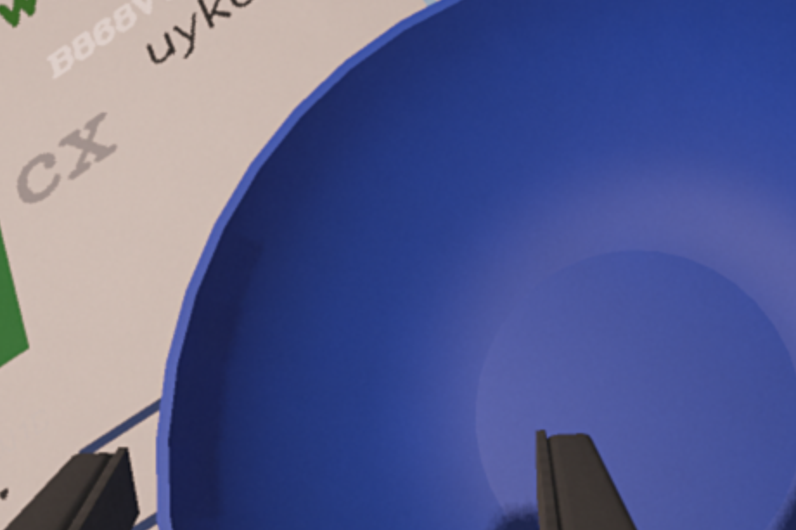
The bowl at [660, 291] lies ahead of the gripper tips, along the gripper axis, by 7.5 cm.
Relative to the end effector, the bowl at [660, 291] falls on the right.
